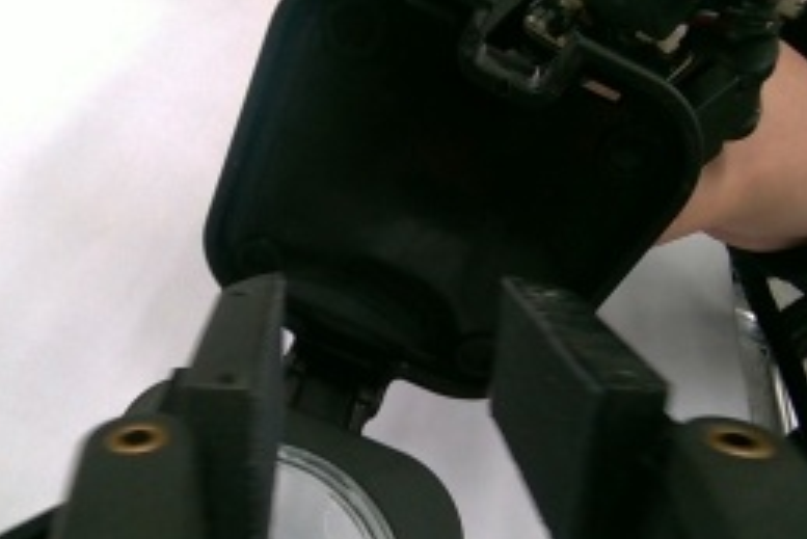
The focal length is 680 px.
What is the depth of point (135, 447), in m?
0.074
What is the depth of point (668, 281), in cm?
33.0
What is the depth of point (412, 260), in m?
0.127
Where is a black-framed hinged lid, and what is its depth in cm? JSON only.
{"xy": [412, 188], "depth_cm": 11.9}
